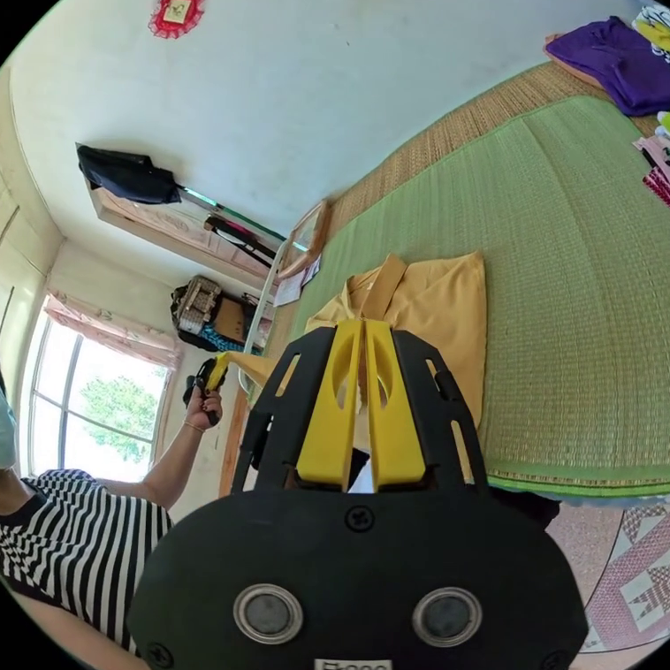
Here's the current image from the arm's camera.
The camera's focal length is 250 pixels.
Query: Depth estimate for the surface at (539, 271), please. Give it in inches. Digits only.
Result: 10.5
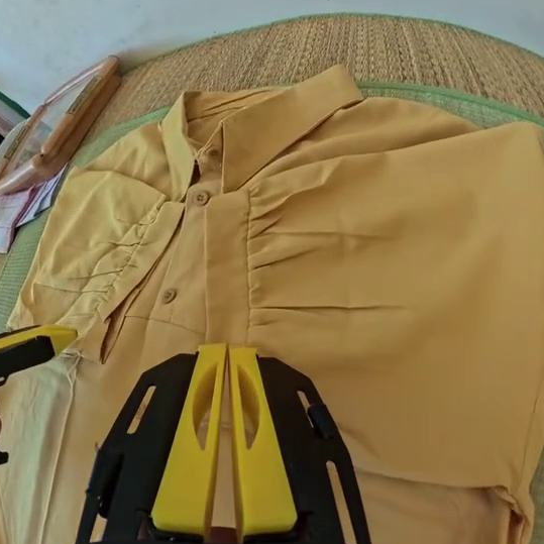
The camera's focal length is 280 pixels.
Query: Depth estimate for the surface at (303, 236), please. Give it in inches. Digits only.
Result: 8.1
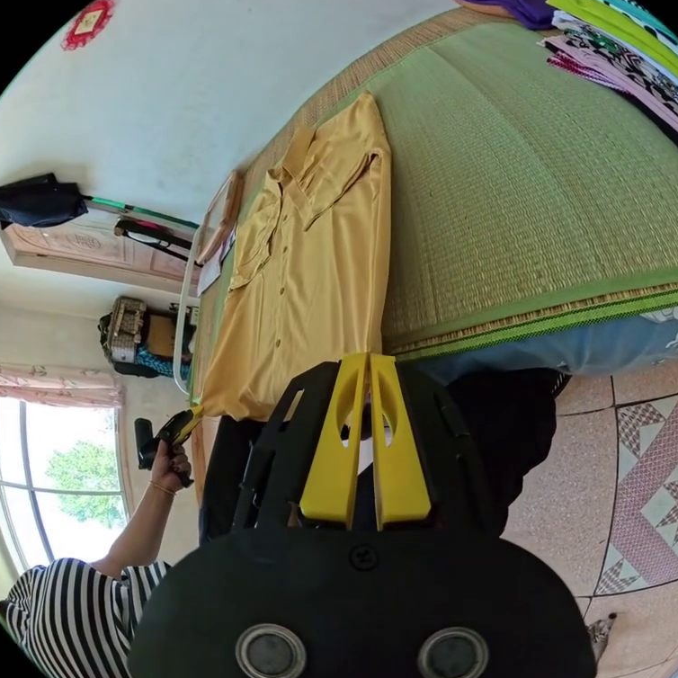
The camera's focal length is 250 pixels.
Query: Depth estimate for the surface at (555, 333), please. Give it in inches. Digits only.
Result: 6.3
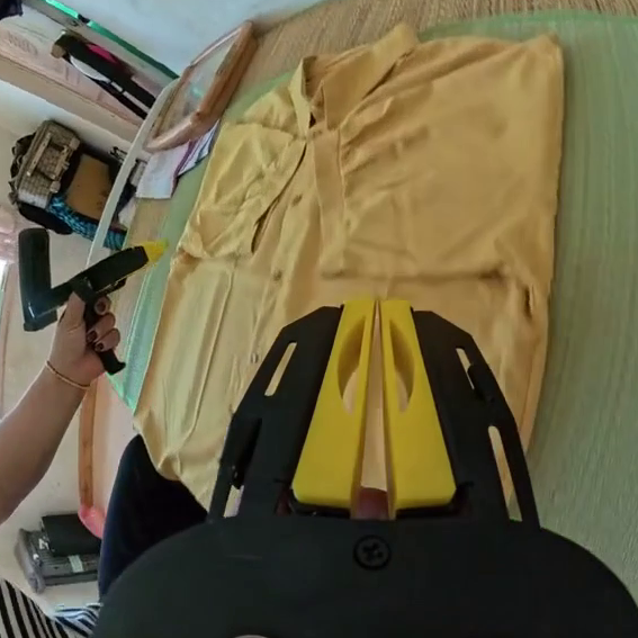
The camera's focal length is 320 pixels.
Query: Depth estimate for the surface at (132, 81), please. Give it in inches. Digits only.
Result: 32.2
